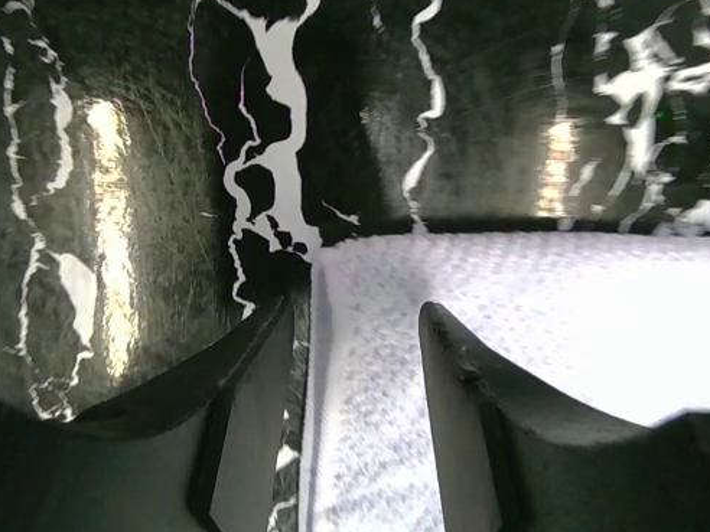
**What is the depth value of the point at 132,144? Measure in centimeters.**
It's 13.5 cm away.

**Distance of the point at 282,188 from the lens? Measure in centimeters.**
Roughly 14.5 cm.

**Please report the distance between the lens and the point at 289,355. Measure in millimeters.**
Looks like 146 mm.

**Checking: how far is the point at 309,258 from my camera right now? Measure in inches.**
Estimated at 6.1 in.

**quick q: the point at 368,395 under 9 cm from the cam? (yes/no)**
No.

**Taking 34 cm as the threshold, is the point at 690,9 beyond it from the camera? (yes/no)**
No.

